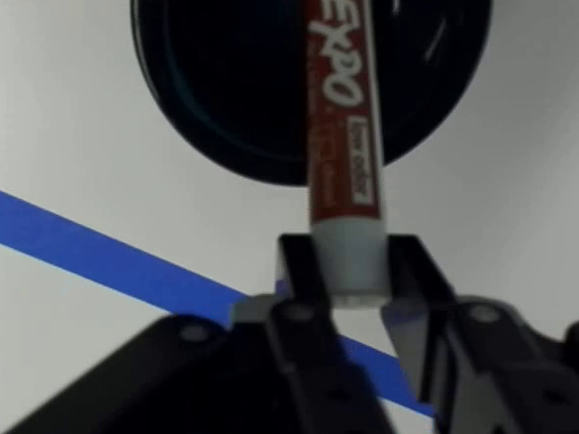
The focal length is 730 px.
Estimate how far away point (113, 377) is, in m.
0.108
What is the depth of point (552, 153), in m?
0.325
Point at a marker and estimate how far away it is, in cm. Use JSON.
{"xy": [343, 112], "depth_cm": 17.5}
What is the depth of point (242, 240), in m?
0.328
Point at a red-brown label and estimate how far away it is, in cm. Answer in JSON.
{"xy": [343, 183], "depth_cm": 16.8}
